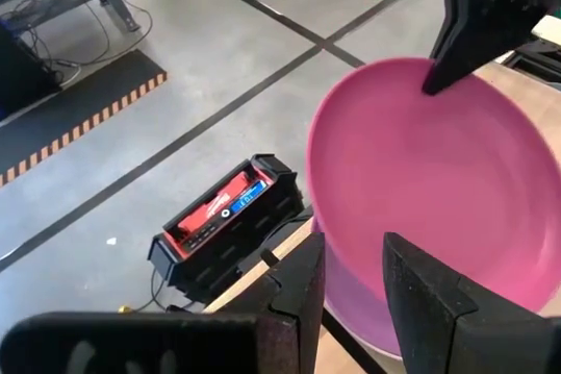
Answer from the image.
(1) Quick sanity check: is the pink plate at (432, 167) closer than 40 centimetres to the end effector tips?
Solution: Yes.
